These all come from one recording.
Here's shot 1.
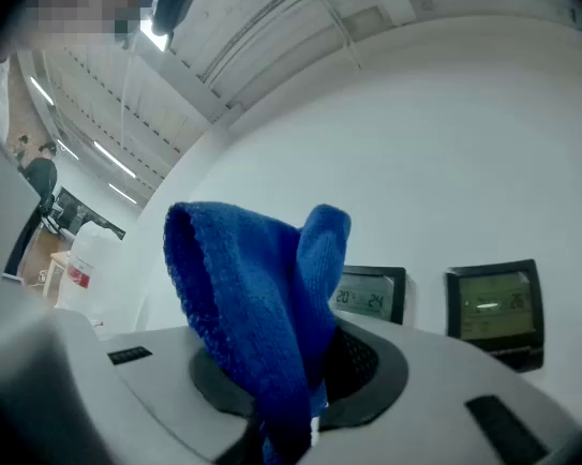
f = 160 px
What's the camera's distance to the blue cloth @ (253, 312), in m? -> 0.054m
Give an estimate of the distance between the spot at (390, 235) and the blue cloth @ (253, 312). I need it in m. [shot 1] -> 0.154m
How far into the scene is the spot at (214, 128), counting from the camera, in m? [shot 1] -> 1.373m
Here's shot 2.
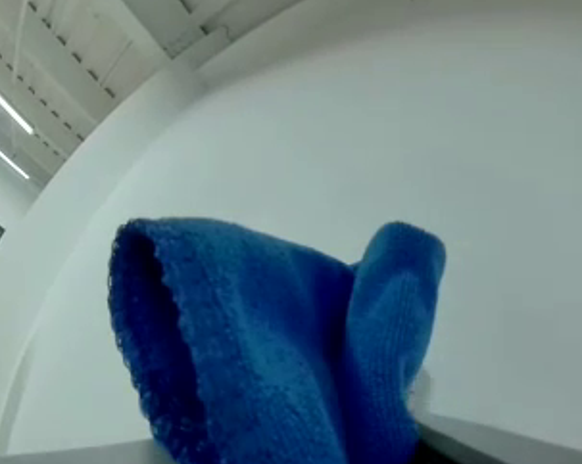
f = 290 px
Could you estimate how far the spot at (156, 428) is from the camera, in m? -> 0.058m
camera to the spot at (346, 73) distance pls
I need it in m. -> 0.512m
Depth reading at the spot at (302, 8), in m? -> 1.149m
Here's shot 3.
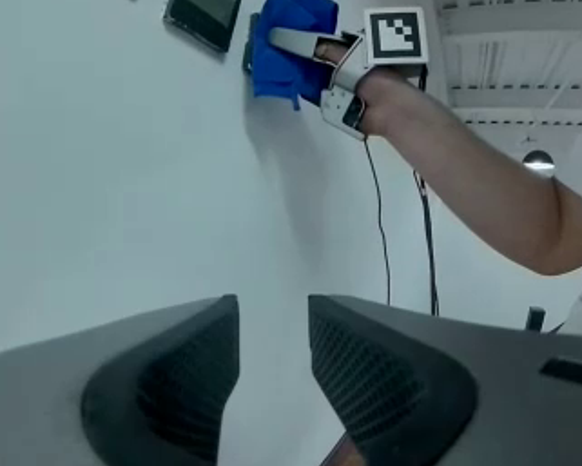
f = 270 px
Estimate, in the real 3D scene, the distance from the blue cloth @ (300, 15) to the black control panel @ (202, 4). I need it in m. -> 0.120m
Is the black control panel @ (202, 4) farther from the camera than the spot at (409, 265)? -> no
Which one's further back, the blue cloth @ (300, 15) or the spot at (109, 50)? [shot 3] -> the blue cloth @ (300, 15)
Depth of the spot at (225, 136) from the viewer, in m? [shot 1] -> 1.418m
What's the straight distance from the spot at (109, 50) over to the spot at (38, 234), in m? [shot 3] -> 0.165m
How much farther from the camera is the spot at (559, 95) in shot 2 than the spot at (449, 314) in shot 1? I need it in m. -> 0.100m
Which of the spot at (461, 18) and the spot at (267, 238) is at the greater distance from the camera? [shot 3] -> the spot at (461, 18)
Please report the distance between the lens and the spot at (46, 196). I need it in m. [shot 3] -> 0.165m
